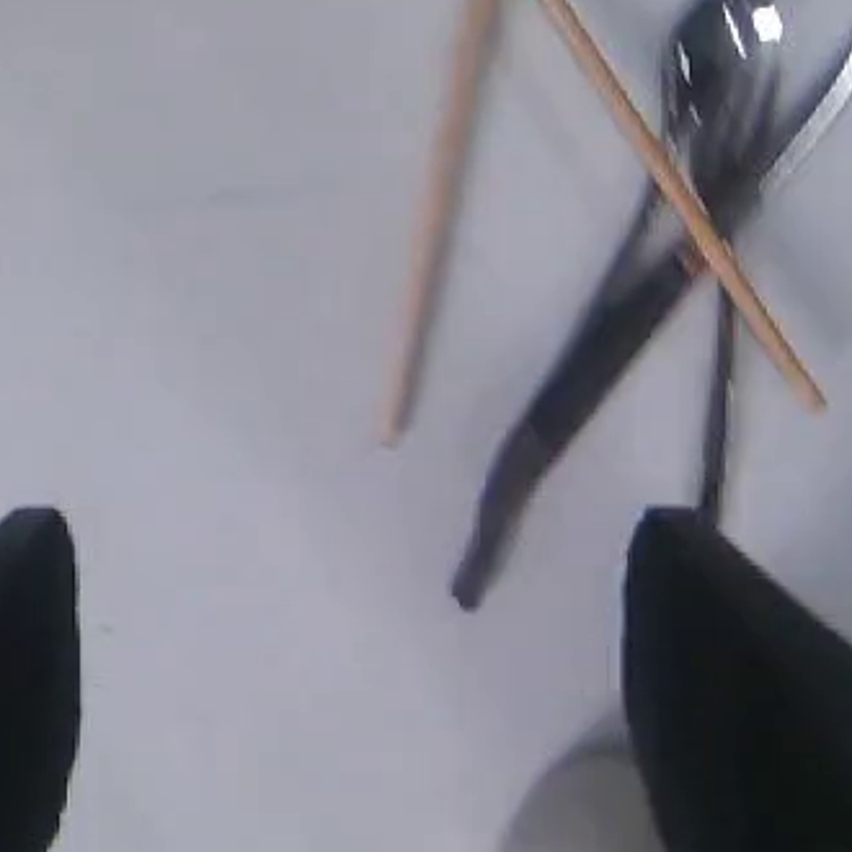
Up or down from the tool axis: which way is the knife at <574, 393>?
Down.

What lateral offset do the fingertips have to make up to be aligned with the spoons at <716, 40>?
Right by 110 mm.

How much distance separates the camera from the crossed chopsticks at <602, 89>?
362 mm.

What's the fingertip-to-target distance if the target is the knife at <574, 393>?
241 mm.

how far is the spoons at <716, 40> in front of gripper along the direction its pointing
272 mm.

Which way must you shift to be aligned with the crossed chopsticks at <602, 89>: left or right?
Right.

